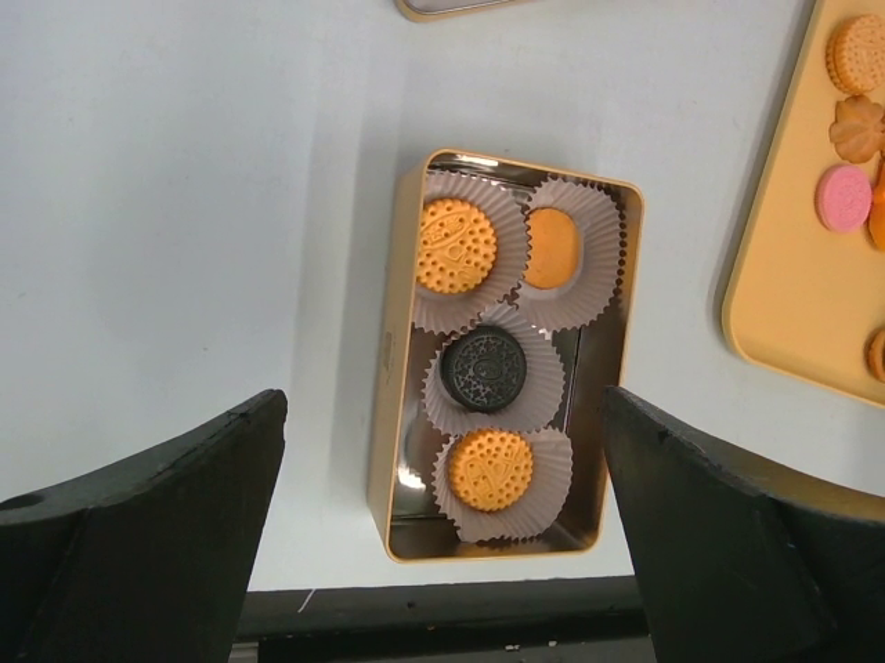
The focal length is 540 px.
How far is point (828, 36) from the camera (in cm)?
34.5
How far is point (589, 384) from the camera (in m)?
0.287
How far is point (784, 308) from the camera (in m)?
0.361
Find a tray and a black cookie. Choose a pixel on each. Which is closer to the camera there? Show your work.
Tray: at (804, 310), depth ≈ 36.6 cm
Black cookie: at (484, 365), depth ≈ 28.4 cm
Compare the depths: 28.4 < 36.6
Closer to the camera: black cookie
